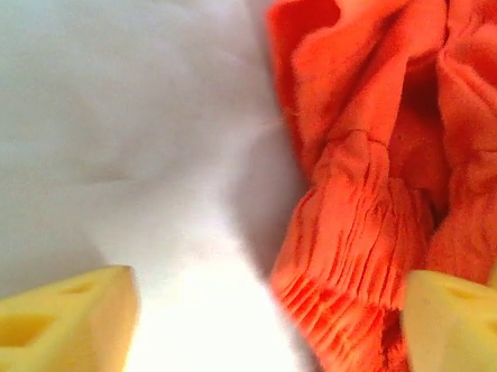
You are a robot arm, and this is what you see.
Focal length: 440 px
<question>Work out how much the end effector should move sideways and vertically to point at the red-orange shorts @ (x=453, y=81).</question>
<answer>5.2 centimetres right, 2.9 centimetres up</answer>
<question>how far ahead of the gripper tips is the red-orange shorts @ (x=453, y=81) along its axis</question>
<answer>5.1 centimetres</answer>
